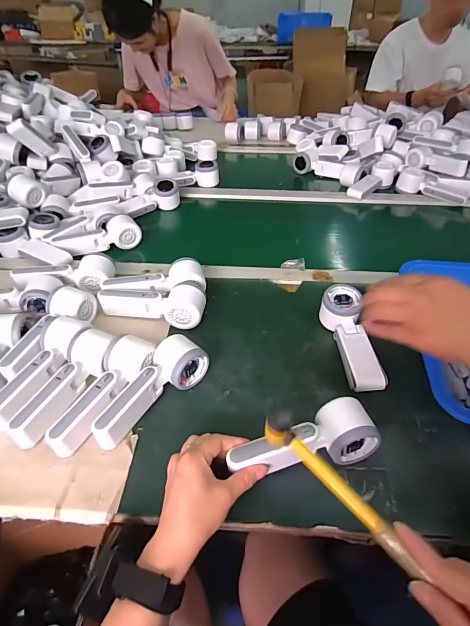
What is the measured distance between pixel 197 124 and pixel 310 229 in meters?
0.782

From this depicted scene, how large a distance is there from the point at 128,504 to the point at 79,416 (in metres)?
0.113

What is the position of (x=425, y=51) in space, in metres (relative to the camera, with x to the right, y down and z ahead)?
(0.804, -1.104, 1.589)

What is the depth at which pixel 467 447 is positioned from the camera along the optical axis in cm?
43.4

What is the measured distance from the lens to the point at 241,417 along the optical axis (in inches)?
19.16

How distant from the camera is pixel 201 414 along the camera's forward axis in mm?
491

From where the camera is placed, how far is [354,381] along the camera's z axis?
503mm

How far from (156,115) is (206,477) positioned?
4.430 feet

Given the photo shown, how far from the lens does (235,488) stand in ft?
1.220

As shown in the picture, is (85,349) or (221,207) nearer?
(85,349)

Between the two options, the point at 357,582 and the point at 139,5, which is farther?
the point at 139,5

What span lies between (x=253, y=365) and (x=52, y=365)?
272 mm

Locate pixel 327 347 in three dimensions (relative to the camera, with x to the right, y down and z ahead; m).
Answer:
(0.136, 0.051, 0.559)

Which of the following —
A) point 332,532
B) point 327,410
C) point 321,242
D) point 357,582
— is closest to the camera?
point 332,532

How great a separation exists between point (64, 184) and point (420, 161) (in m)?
0.901

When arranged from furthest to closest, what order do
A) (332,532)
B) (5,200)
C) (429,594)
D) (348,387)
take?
(5,200), (348,387), (332,532), (429,594)

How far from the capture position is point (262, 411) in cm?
49.3

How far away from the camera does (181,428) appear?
478 mm

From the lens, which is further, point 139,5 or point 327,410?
point 139,5

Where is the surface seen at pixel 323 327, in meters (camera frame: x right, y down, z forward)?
(0.139, 0.022, 0.594)

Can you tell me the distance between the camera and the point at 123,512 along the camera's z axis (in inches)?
15.77

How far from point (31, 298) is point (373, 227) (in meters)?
0.903

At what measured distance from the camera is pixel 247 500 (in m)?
0.411
